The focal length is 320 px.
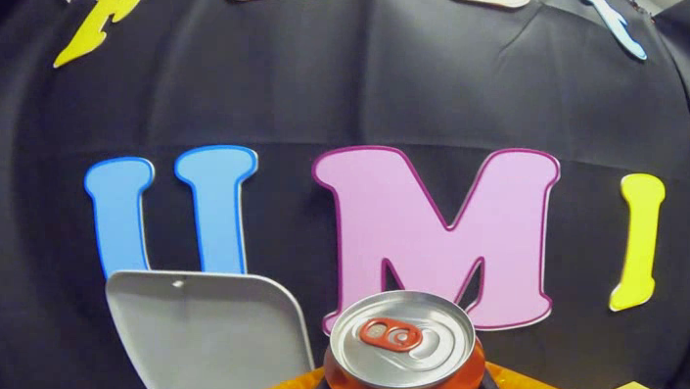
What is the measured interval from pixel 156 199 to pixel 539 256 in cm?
58.5

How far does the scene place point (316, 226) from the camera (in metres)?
0.411

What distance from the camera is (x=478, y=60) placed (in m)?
0.409

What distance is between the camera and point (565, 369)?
0.379 metres

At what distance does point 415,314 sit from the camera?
10.6 cm

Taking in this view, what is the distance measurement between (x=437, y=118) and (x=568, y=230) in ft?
0.900

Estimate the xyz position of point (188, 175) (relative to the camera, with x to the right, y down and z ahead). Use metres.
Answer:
(-0.229, -0.035, 0.414)

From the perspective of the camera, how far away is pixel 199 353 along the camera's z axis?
0.208 m

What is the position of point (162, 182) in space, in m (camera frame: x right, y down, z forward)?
(-0.280, -0.027, 0.420)

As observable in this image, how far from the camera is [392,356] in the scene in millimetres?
93

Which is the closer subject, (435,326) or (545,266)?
(435,326)

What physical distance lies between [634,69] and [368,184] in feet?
1.975

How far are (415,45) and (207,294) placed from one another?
17.52 inches

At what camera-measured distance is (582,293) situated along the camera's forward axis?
1.221 ft

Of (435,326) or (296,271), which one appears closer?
(435,326)

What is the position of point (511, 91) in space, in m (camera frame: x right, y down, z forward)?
(0.241, -0.185, 0.402)

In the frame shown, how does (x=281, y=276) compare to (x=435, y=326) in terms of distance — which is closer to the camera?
(x=435, y=326)

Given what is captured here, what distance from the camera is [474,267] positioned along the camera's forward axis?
0.388m

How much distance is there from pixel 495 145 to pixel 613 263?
313 millimetres

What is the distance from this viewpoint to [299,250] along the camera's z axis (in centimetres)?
41.3

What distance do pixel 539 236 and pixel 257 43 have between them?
1.766 feet
